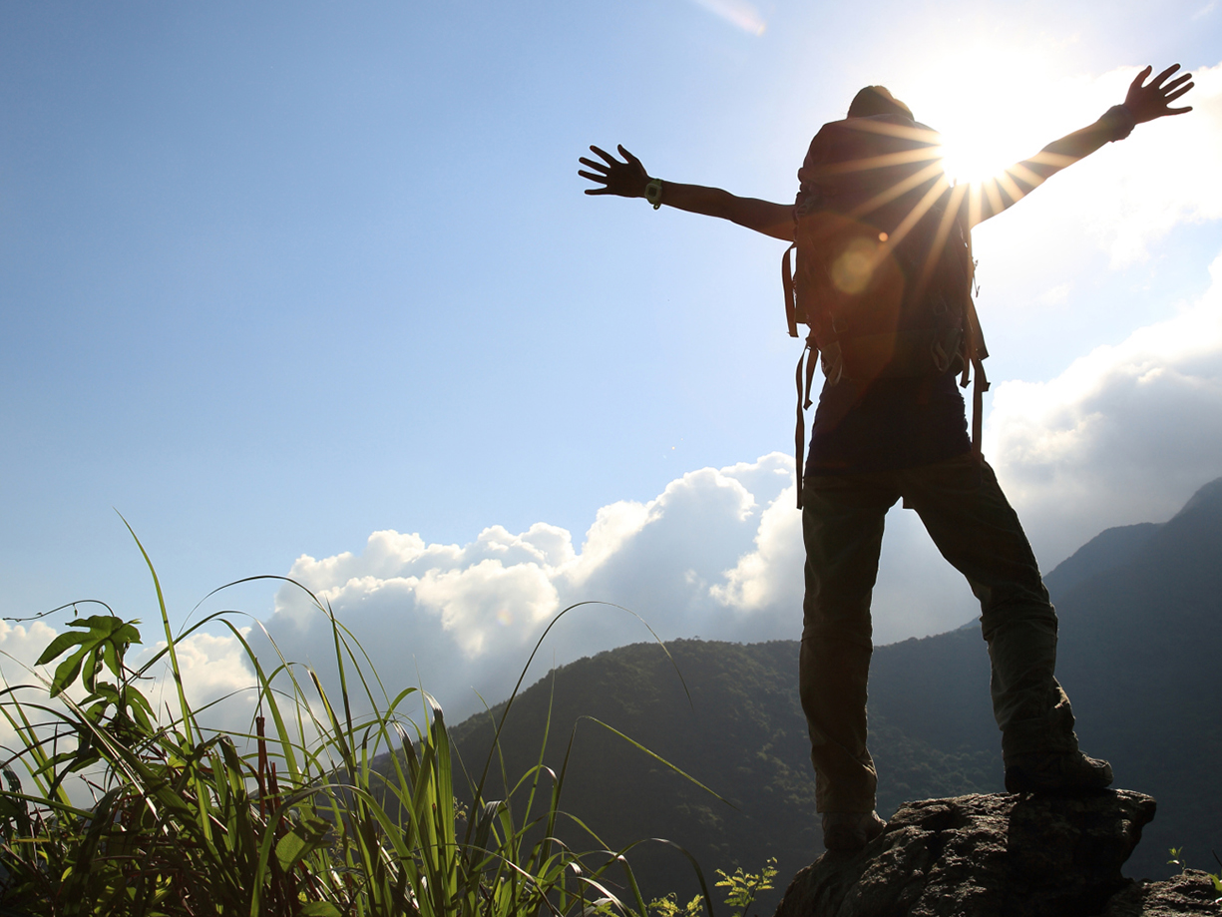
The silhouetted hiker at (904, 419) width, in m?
I'd estimate 0.433 meters.
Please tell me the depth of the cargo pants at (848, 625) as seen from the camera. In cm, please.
The depth is 244.3 centimeters.
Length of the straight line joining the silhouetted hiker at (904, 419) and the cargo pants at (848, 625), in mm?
Around 500 millimeters.
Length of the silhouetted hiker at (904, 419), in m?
It measures roughly 1.770 meters.
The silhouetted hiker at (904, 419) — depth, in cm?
I'd say 248.4 centimeters.
